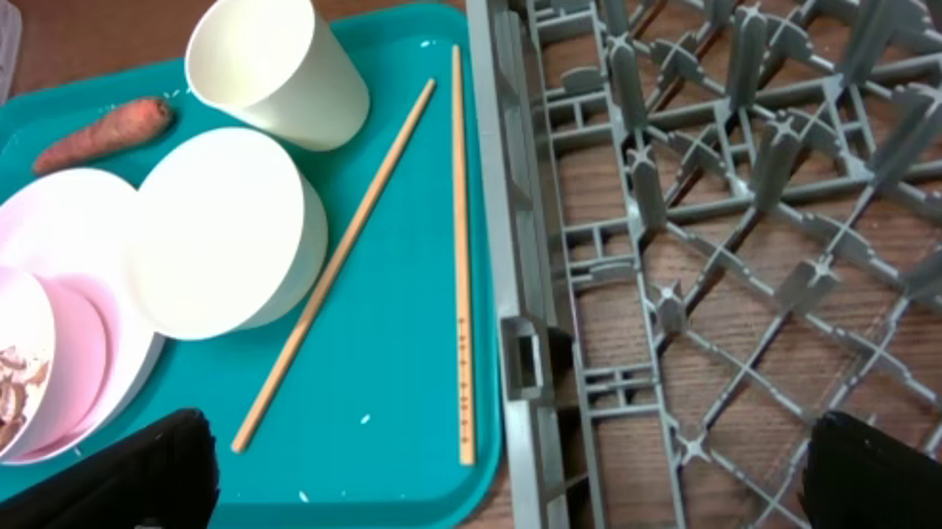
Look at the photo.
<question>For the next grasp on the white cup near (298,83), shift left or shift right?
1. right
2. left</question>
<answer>2</answer>
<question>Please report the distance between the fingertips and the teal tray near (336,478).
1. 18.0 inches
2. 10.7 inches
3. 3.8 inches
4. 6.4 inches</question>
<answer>2</answer>
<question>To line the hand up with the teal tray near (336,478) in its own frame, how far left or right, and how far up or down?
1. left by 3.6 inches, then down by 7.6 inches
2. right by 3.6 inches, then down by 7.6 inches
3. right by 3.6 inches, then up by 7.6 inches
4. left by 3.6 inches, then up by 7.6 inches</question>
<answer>1</answer>
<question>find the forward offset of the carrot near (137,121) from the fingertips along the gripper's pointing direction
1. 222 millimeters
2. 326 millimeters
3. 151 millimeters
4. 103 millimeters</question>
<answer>2</answer>
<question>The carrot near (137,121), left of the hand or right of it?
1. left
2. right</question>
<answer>1</answer>
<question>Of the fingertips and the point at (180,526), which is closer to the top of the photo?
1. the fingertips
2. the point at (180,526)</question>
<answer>1</answer>
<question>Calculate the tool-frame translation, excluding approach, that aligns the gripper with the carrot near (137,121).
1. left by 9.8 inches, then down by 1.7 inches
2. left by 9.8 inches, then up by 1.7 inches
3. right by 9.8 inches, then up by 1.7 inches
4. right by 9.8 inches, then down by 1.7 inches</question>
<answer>1</answer>
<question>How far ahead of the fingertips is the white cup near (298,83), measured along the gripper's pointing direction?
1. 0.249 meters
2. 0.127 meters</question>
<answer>1</answer>
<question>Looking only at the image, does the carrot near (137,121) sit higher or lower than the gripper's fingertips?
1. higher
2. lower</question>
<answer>1</answer>
